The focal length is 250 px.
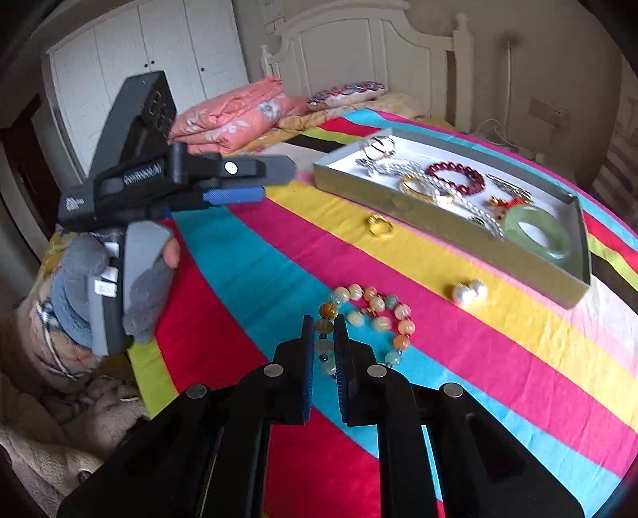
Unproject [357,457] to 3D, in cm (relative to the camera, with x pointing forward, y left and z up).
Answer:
(9.4, -1.8, -9.7)

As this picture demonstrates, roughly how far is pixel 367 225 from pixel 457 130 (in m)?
0.981

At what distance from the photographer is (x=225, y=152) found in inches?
36.74

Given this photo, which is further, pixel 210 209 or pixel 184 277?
pixel 210 209

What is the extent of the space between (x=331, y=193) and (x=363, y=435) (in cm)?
22.5

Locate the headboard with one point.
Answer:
[382,52]

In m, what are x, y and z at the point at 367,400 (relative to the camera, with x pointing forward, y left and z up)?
(0.067, -0.014, -0.043)

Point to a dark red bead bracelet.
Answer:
(454, 177)

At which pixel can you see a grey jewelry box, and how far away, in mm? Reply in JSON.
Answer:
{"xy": [358, 187], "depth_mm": 219}

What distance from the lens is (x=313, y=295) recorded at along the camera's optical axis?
0.556 feet

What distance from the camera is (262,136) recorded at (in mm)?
1039

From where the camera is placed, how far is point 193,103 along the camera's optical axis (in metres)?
1.567

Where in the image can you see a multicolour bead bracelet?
(382, 323)

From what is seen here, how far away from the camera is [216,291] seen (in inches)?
7.28

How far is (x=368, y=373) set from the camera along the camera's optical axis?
7.4 centimetres

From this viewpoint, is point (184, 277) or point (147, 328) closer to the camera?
point (147, 328)

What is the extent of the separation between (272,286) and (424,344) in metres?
0.114

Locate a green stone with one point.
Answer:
[559,243]

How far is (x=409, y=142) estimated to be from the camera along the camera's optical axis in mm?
306

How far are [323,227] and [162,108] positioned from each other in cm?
17.6

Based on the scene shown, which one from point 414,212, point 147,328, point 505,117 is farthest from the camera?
point 505,117

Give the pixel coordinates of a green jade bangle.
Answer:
[538, 235]

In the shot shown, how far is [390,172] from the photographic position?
0.257 metres
